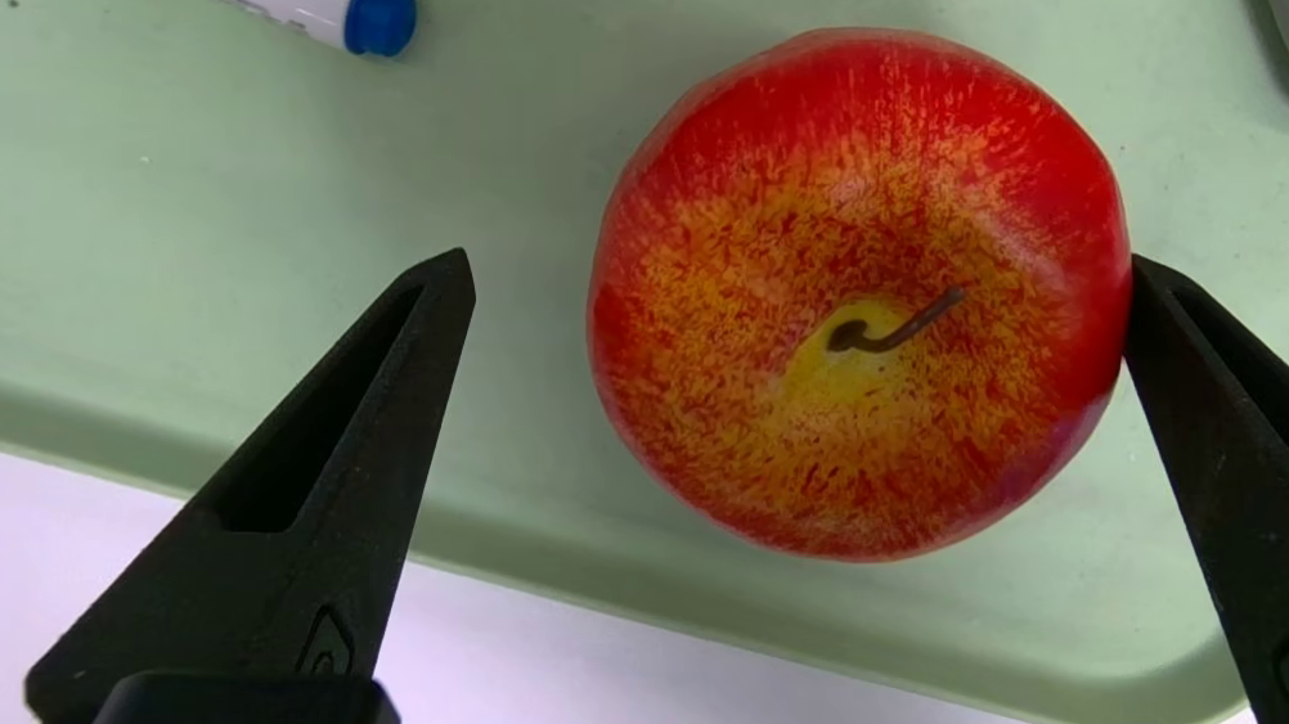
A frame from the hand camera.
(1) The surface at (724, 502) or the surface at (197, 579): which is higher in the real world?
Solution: It's the surface at (197, 579).
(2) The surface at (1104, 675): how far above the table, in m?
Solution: Its height is 0.000 m.
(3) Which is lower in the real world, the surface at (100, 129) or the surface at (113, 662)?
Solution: The surface at (100, 129) is lower.
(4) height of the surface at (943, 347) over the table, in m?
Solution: Its height is 0.068 m.
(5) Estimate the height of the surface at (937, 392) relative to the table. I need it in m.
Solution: It's 0.068 m up.
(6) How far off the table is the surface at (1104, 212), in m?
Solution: It's 0.066 m up.
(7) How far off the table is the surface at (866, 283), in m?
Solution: Its height is 0.068 m.
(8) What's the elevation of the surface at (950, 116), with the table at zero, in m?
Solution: It's 0.069 m up.
